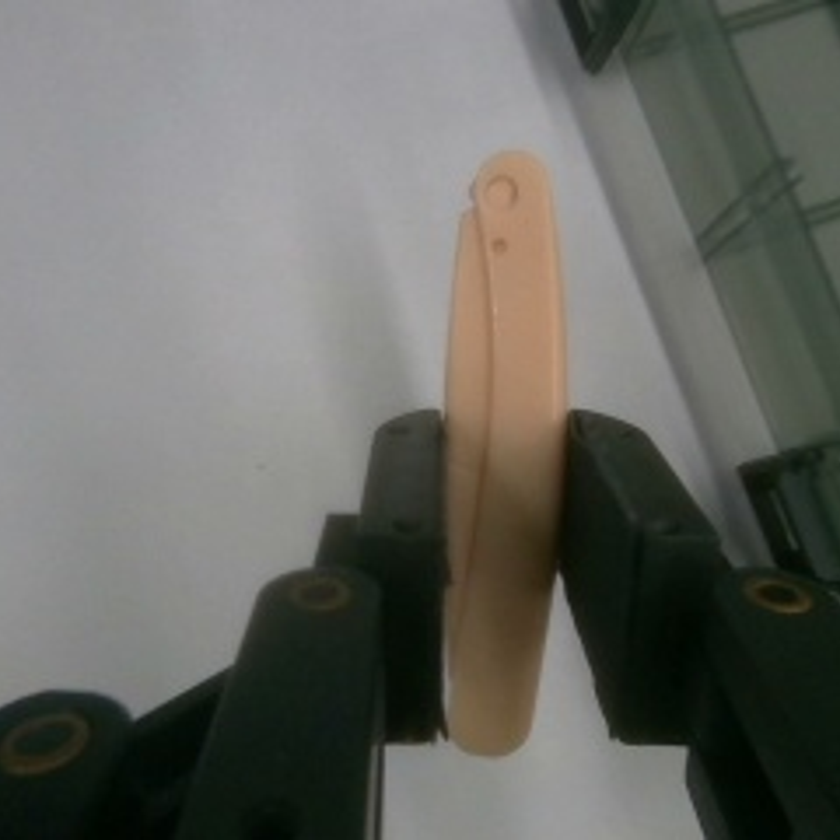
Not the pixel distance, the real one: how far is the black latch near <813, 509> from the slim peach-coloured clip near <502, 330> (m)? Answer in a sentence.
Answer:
Taking depth into account, the black latch near <813, 509> and the slim peach-coloured clip near <502, 330> are 0.084m apart.
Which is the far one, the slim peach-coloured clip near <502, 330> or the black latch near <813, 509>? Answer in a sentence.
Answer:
Ranking the slim peach-coloured clip near <502, 330> and the black latch near <813, 509> by depth, the farther comes out as the black latch.
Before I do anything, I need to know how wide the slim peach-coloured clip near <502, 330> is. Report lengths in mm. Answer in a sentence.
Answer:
The span of the slim peach-coloured clip near <502, 330> from edge to edge is 13mm.
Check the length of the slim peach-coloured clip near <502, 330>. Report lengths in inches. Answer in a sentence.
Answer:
Tip to tip, the slim peach-coloured clip near <502, 330> measures about 2.9in.
